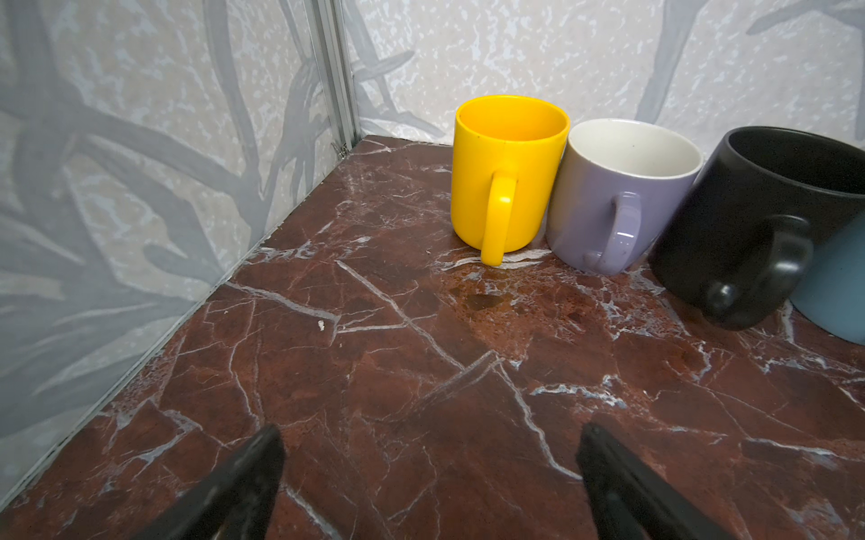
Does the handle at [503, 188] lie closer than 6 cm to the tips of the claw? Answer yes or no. no
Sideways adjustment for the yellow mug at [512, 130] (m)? 0.071 m to the right, more or less.
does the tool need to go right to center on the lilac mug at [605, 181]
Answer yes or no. yes
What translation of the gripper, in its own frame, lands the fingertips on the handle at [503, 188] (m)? The TCP reaches the handle at [503, 188] after a tool-frame translation of 0.046 m to the right, 0.046 m up and 0.124 m forward.
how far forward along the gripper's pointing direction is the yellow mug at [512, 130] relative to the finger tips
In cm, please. 21.4 cm ahead.
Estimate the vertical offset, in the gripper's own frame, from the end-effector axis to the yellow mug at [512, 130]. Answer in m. Move 0.071 m up.
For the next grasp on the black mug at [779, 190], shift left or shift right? Easy: right.
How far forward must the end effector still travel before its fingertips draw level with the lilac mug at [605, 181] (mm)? Approx. 135 mm.
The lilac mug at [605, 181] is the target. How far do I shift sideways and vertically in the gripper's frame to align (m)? It's 0.114 m to the right and 0.048 m up.
